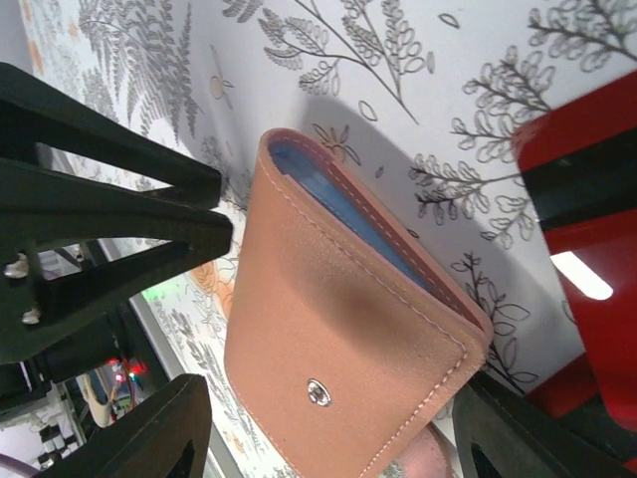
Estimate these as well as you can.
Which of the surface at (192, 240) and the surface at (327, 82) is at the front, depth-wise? Between the surface at (192, 240) and the surface at (327, 82), the one that comes first in depth is the surface at (327, 82).
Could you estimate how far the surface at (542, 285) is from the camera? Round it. The camera is separated from the surface at (542, 285) by 8 cm.
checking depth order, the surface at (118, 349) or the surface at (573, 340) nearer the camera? When the surface at (118, 349) and the surface at (573, 340) are compared by distance to the camera, the closer is the surface at (573, 340).
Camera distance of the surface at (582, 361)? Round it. The camera depth at the surface at (582, 361) is 7 cm.
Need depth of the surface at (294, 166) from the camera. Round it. The surface at (294, 166) has a depth from the camera of 11 cm.
